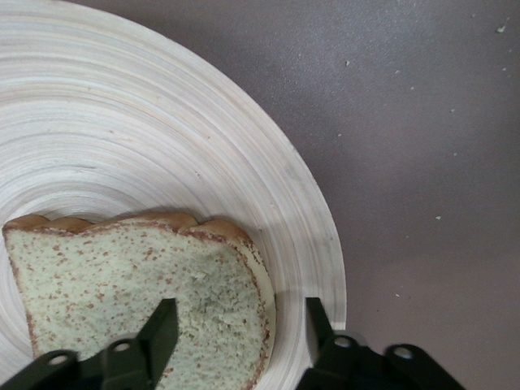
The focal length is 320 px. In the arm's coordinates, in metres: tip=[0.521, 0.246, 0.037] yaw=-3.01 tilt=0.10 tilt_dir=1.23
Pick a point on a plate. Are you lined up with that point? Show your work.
Plate: pixel (119, 123)
Going straight down, the gripper lands at: (241, 310)
Offset right in the image ≈ -0.059 m
Offset up in the image ≈ 0.097 m
Image right, in the arm's axes = (cos(yaw), sin(yaw)) = (cos(-3.01), sin(-3.01)) = (-0.991, -0.131)
Image up, in the arm's axes = (-sin(yaw), cos(yaw)) = (0.131, -0.991)
Move = offset right * image right + offset up * image up = -0.059 * (-0.991, -0.131) + 0.097 * (0.131, -0.991) = (0.071, -0.088) m
Target = tip + move = (0.521, 0.246) + (0.071, -0.088) = (0.592, 0.158) m
Distance to move = sqrt(0.071^2 + (-0.088)^2) = 0.113 m
Lined up (within 0.02 m)? 0.113 >= 0.02, so no
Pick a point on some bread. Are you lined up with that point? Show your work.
Bread: pixel (93, 282)
Going straight down, the gripper lands at: (241, 310)
Offset right in the image ≈ -0.080 m
Offset up in the image ≈ 0.014 m
Image right, in the arm's axes = (cos(yaw), sin(yaw)) = (cos(-3.01), sin(-3.01)) = (-0.991, -0.131)
Image up, in the arm's axes = (-sin(yaw), cos(yaw)) = (0.131, -0.991)
Move = offset right * image right + offset up * image up = -0.080 * (-0.991, -0.131) + 0.014 * (0.131, -0.991) = (0.081, -0.003) m
Target = tip + move = (0.521, 0.246) + (0.081, -0.003) = (0.602, 0.243) m
Distance to move = sqrt(0.081^2 + (-0.003)^2) = 0.081 m
Lined up (within 0.02 m)? 0.081 >= 0.02, so no
